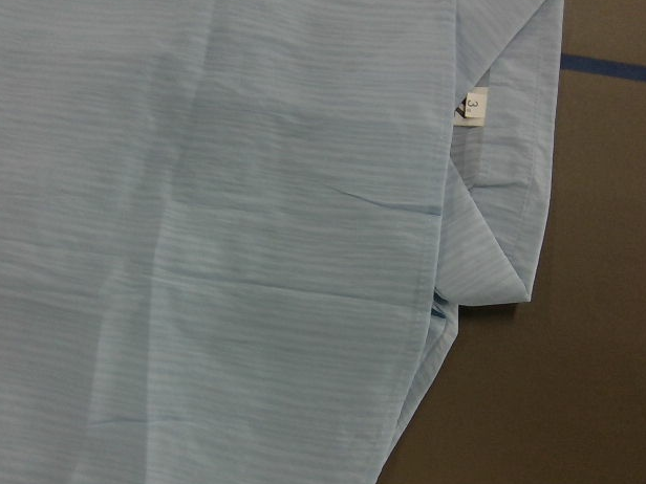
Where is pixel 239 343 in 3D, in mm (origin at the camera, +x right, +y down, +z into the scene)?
(-46, 56, 268)

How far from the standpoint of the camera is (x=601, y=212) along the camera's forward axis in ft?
0.90

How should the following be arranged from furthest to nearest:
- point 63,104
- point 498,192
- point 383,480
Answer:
point 63,104
point 498,192
point 383,480

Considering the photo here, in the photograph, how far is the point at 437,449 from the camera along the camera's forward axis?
0.26 meters

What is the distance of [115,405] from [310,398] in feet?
0.35

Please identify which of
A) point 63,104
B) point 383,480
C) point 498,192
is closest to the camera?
point 383,480

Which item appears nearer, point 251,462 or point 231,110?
point 251,462

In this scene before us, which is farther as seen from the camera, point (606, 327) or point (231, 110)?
point (231, 110)

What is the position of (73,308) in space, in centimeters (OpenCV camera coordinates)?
(-14.1, 3.8, 27.5)

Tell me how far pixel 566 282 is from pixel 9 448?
32.1cm

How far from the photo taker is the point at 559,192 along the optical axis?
0.28m

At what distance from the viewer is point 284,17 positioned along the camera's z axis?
302mm

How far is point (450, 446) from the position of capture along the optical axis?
256 mm

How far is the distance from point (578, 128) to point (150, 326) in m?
0.27

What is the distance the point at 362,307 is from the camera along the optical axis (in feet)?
0.88

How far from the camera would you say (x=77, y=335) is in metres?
0.27

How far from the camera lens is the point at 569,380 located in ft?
0.85

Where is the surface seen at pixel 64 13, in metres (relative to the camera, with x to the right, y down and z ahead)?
(-0.167, -0.148, 0.313)

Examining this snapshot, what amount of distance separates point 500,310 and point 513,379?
1.47 inches

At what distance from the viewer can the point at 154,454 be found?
0.26 m

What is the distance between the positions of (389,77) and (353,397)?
0.615 ft

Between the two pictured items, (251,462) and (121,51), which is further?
(121,51)

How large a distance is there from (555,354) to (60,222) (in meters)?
0.29
